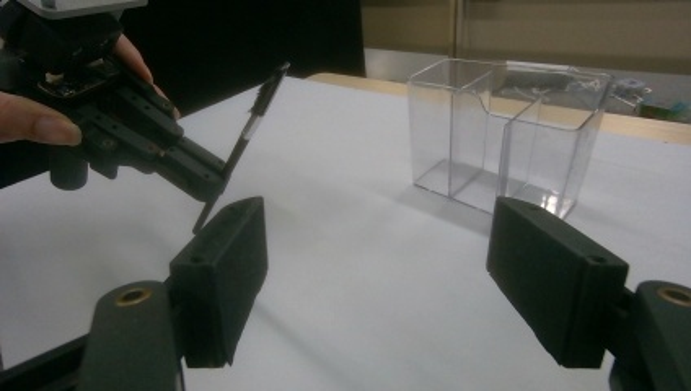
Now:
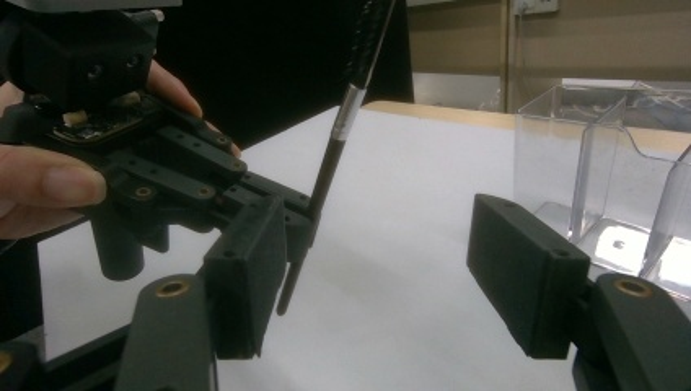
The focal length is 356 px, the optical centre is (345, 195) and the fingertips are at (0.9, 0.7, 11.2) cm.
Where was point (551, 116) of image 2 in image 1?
[443, 84]
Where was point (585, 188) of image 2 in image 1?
[458, 143]
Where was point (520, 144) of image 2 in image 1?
[413, 108]
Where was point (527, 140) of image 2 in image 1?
[419, 105]
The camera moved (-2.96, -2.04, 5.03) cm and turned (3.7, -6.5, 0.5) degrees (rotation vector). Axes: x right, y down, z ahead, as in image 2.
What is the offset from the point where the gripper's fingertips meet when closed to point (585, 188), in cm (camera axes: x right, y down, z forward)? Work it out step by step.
Same point in image 1: (458, 143)
Lens distortion: small
Corrected for the turn = (458, 143) rotated by (-3.7, 6.5, -0.5) degrees = (503, 163)
Shift in x = 503 - 585 = -82 px
Pixels from centre = 503 - 345 = 158 px
Depth = (focal length * move right - pixels from centre * move ahead) / shift = (356 * (-2.96) - 158 * 5.03) / (-82) = (-1053.76 - 794.74) / (-82) = -1848.5 / (-82) = 22.5 cm
Right of the camera ≈ 15.4 cm
Down from the camera ≈ -0.5 cm
Offset = (right, down, depth) - fingertips = (15.4, -0.5, 22.5) - (0.9, 0.7, 11.2) = (14.5, -1.2, 11.3) cm
Between the fingers? no
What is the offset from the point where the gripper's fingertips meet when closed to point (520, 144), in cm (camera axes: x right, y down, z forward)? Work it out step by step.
Same point in image 1: (413, 108)
Lens distortion: small
Corrected for the turn = (413, 108) rotated by (-3.7, 6.5, -0.5) degrees = (454, 129)
Shift in x = 454 - 520 = -66 px
Pixels from centre = 454 - 345 = 109 px
Depth = (focal length * move right - pixels from centre * move ahead) / shift = (356 * (-2.96) - 109 * 5.03) / (-66) = (-1053.76 - 548.27) / (-66) = -1602.03 / (-66) = 24.3 cm
Right of the camera = (x - centre x) * depth / focal length = (520 - 345) * 24.3 / 356 = 11.9 cm
Down from the camera = (y - centre y) * depth / focal length = (144 - 195) * 24.3 / 356 = -3.5 cm
Offset = (right, down, depth) - fingertips = (11.9, -3.5, 24.3) - (0.9, 0.7, 11.2) = (11.0, -4.2, 13.1) cm
Between the fingers? no
